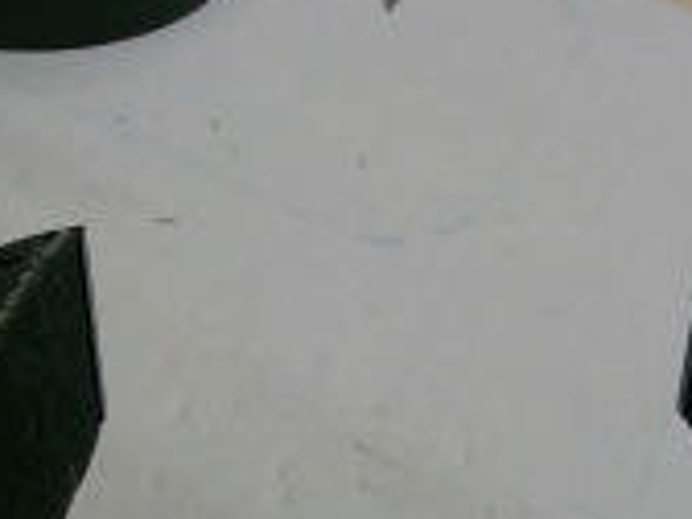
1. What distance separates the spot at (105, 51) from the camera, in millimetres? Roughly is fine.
310 millimetres
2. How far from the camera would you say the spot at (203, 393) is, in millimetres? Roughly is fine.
215 millimetres
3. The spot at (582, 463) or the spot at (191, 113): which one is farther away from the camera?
The spot at (191, 113)
